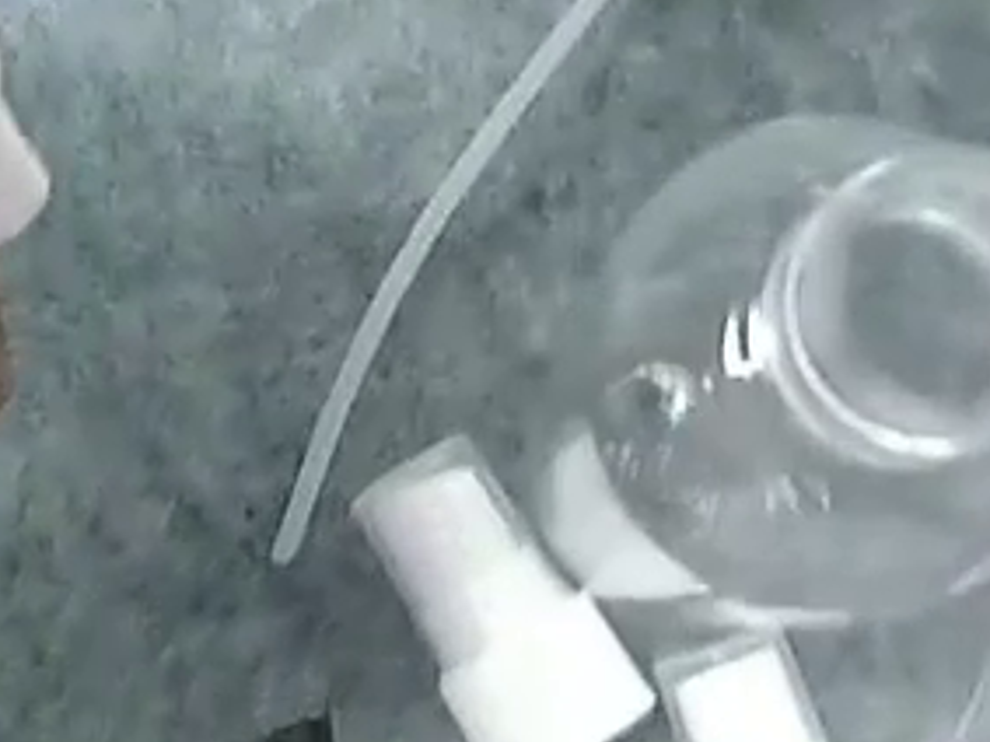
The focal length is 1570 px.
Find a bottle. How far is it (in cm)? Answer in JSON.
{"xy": [718, 491], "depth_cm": 20.4}
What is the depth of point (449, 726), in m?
0.20
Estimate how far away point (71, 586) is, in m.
0.20
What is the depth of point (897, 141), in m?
0.21
